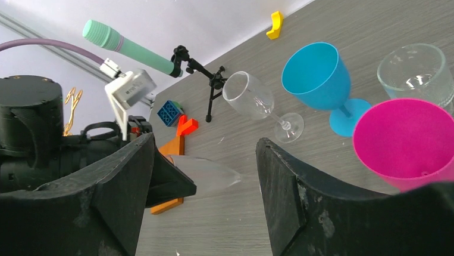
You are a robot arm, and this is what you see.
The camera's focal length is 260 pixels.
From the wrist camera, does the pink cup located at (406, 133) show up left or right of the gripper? That's right.
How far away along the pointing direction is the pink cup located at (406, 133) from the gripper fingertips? The pink cup located at (406, 133) is 8.2 centimetres ahead.
